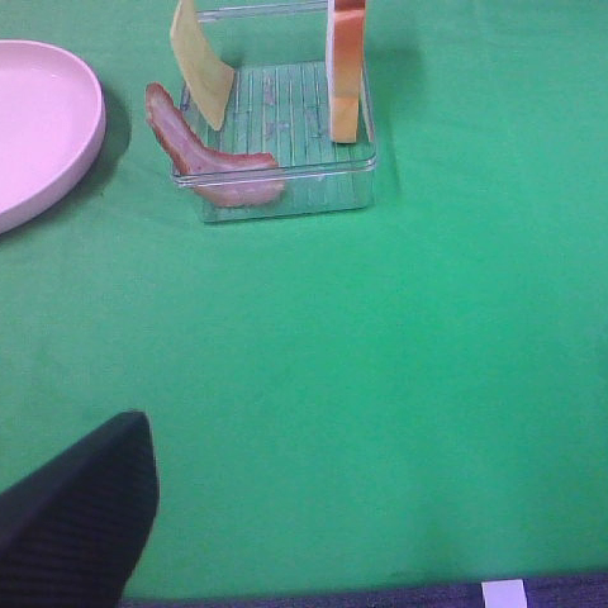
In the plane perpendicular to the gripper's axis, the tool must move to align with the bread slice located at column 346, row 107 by 1 centimetre left and 3 centimetres up.
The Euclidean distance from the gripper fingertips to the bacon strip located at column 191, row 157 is 34 centimetres.
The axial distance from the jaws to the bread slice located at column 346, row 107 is 37 centimetres.
